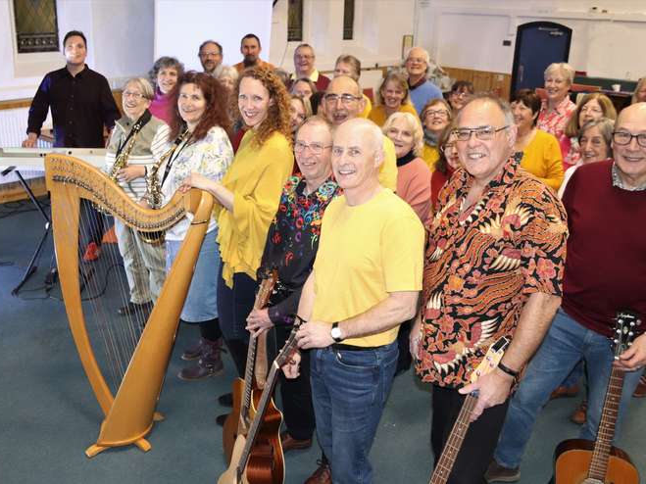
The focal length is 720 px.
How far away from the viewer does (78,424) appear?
134 inches

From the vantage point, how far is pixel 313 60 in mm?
6379

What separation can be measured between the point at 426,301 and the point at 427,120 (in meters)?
2.33

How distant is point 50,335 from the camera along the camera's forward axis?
426 centimetres

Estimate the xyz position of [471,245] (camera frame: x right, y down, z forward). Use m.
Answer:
(0.43, 0.01, 2.11)

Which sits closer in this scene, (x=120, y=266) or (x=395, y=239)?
(x=395, y=239)

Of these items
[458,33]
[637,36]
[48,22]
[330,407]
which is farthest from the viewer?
[458,33]

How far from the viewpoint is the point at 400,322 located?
7.21ft

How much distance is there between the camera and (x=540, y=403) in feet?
9.28

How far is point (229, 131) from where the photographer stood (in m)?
3.47

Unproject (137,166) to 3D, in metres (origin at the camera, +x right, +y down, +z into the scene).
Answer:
(-1.00, -0.41, 3.86)

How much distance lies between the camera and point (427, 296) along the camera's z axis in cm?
226

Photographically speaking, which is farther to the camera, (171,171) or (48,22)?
(48,22)

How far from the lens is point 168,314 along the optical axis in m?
2.94

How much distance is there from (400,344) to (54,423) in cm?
171

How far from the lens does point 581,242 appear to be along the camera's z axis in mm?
2591

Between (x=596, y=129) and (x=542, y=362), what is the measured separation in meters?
1.51

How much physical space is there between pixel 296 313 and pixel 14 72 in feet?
17.4

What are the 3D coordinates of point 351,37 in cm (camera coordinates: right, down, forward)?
(42, -301, 1058)

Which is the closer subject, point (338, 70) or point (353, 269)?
point (353, 269)

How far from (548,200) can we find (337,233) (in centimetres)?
64

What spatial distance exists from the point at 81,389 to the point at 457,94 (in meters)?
3.67

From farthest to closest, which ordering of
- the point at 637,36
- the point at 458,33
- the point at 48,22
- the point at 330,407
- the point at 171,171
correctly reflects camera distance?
1. the point at 458,33
2. the point at 637,36
3. the point at 48,22
4. the point at 171,171
5. the point at 330,407
